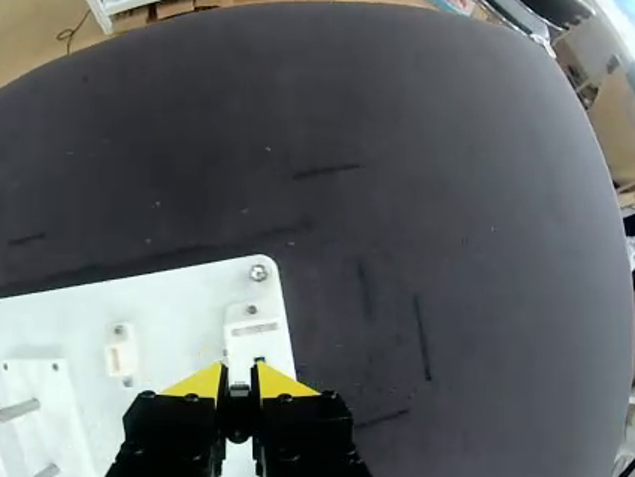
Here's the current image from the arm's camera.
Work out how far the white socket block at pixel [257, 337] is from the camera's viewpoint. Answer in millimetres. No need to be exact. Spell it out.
one hundred forty-three millimetres
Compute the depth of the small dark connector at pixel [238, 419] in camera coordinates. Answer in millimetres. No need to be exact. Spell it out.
eighty-six millimetres
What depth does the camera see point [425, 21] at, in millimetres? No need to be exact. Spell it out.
two hundred fifty-five millimetres
